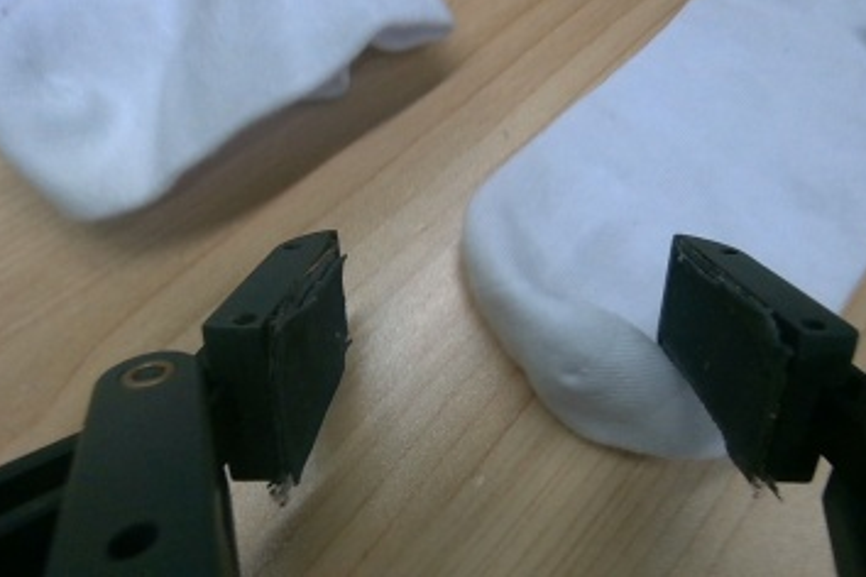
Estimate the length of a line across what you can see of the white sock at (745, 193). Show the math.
Physical span ~ 8.5 cm
Opposite edges: (609, 80), (855, 285)
Span in the image = sqrt((855 - 609)**2 + (285 - 80)**2) = 320 px
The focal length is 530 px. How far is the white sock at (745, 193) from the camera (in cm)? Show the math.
Distance from the camera = focal length * physical span / span in the image = 530 * 8.5 / 320 = 14.1 cm
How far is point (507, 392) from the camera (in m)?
0.117
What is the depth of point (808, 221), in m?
0.141
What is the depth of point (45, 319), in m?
0.114
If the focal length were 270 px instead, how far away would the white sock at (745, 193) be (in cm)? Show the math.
Distance from the camera = focal length * physical span / span in the image = 270 * 8.5 / 320 = 7.2 cm
